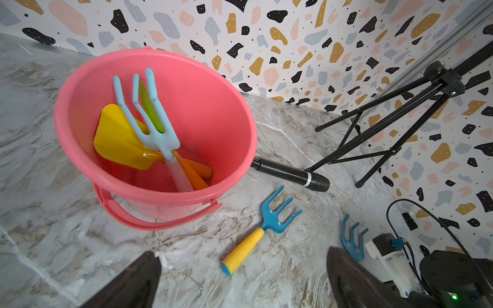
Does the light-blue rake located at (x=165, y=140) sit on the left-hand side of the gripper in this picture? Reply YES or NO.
YES
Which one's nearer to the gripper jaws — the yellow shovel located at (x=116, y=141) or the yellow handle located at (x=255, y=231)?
the yellow shovel
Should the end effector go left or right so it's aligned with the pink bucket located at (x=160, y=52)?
left
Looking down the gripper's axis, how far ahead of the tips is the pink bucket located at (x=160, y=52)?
~21 cm
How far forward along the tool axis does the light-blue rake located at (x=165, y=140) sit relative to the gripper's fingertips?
~17 cm
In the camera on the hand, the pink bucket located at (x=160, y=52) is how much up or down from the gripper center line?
up: 11 cm
